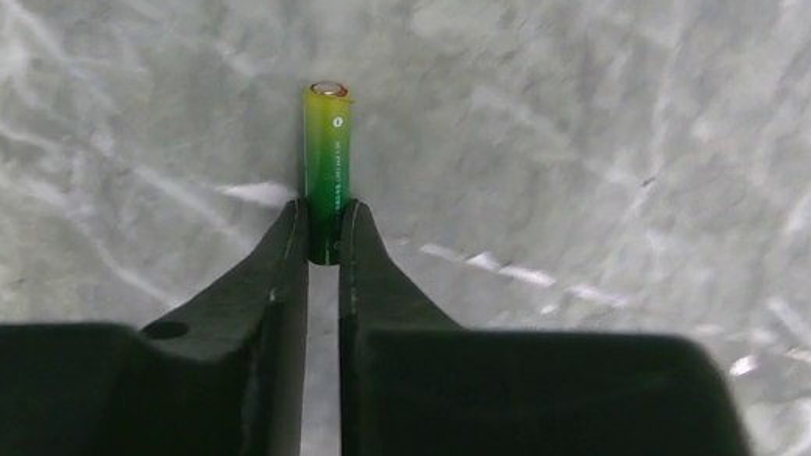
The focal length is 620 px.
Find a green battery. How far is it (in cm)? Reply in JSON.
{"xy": [328, 102], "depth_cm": 13.4}
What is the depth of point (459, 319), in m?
0.164
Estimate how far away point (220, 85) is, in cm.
13.8
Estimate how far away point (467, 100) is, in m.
0.140
